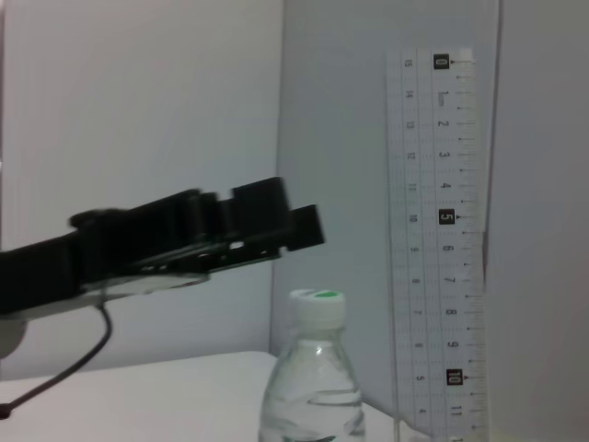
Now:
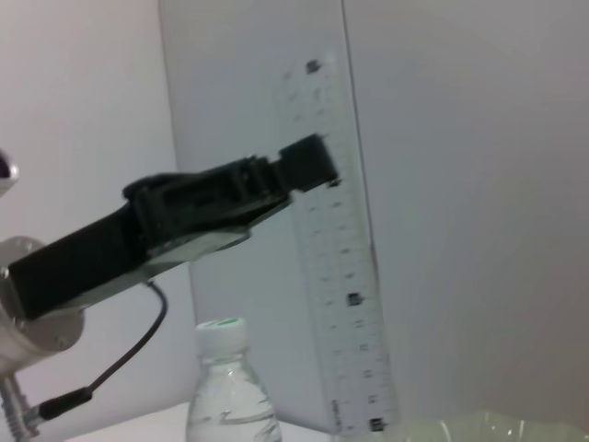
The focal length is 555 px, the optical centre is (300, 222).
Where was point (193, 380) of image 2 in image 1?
[262, 331]
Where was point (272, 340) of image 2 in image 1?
[350, 308]
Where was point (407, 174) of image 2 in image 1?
[543, 157]
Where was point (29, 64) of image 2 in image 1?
out of view
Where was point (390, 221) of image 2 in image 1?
[511, 207]
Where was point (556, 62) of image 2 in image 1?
out of view
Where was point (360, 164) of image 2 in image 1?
[486, 137]
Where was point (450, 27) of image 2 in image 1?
out of view
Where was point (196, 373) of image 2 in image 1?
[266, 324]
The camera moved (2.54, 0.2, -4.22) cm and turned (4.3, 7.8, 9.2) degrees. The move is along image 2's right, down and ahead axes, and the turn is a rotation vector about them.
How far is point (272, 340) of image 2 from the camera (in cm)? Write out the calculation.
In image 1: (350, 308)
Lens distortion: small
Corrected for the turn = (350, 308) rotated by (-4.3, -7.8, -9.2) degrees = (291, 347)
Disparity in x = 291 − 272 = 19 px
Pixels from centre = 291 − 300 = -9 px
Depth = (focal length × move right − pixels from centre × move ahead) ÷ disparity = (555 × 2.54 − (-9) × (-4.22)) ÷ 19 = (1409.7 − 37.98) ÷ 19 = 1371.72 ÷ 19 = 72.2 cm
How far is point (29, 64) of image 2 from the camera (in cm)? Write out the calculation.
In image 1: out of view, so can't triangulate
Estimated depth ≈ 75.1 cm
